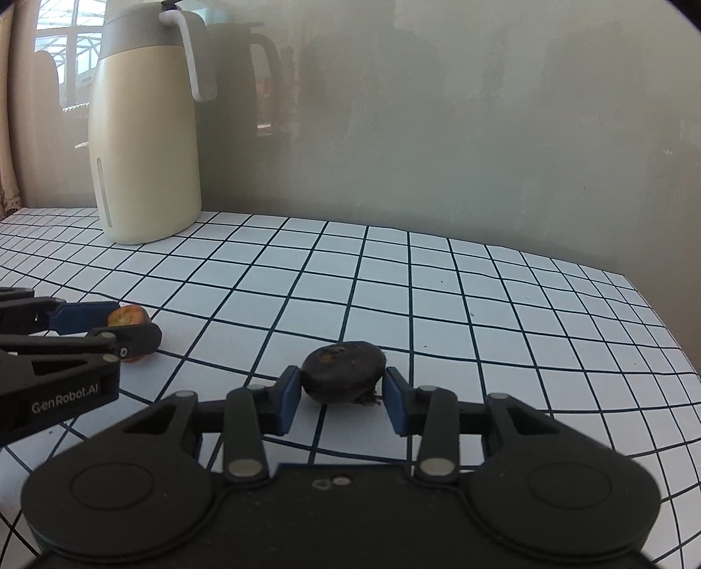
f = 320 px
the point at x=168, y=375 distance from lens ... 6.9 inches
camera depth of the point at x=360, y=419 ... 6.4 inches
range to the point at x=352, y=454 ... 5.7 inches
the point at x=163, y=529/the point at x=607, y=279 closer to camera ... The point at x=163, y=529
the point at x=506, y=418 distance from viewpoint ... 2.9 inches
